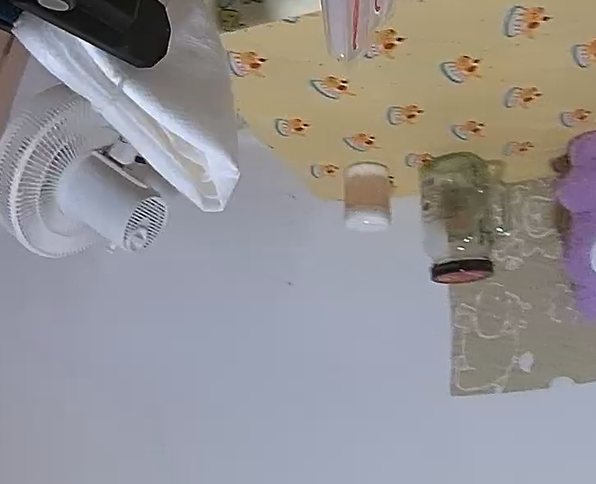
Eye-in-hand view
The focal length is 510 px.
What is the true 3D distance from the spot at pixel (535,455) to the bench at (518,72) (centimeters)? 46.0
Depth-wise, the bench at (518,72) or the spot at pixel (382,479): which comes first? bench at (518,72)
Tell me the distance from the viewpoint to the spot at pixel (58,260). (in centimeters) 96.3
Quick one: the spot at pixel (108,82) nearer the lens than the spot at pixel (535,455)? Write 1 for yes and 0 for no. 1
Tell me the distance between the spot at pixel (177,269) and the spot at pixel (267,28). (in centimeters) 54.4
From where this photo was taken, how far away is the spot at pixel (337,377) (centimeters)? 68.1
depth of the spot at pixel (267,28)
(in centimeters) 36.4
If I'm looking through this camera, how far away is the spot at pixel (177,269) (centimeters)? 83.4
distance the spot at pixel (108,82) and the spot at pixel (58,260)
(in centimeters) 94.8
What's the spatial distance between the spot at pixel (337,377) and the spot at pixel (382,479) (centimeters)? 15.7
